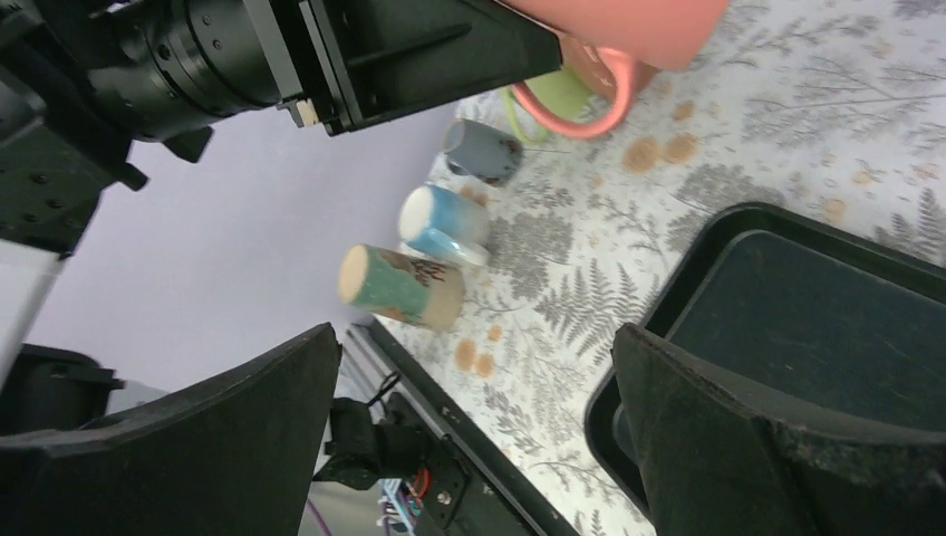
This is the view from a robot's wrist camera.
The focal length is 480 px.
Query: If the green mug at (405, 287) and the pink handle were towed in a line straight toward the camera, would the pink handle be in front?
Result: Yes
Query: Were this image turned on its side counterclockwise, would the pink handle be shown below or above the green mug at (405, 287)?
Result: Above
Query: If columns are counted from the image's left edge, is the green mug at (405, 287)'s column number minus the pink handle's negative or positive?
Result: Negative
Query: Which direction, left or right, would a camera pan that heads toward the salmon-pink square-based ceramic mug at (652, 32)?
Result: Right
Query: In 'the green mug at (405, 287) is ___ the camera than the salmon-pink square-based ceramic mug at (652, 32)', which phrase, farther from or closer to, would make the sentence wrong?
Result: Closer to
